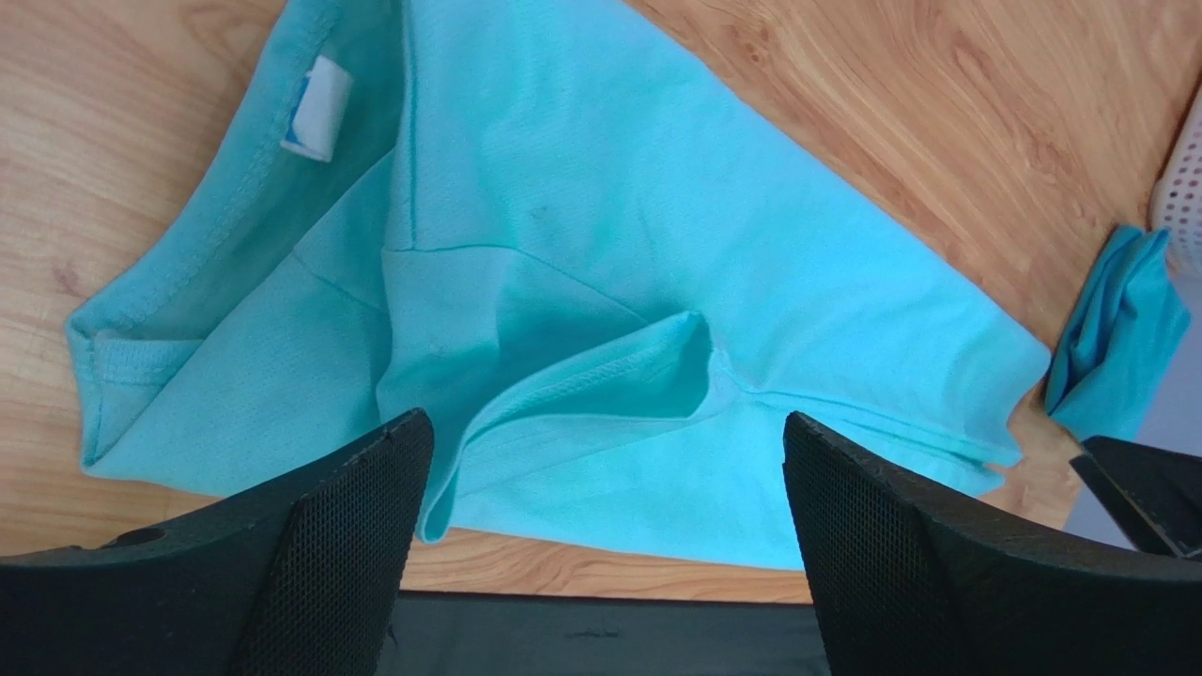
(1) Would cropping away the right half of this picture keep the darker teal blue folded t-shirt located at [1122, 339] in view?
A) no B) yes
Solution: A
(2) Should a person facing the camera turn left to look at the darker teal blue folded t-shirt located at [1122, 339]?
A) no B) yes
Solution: B
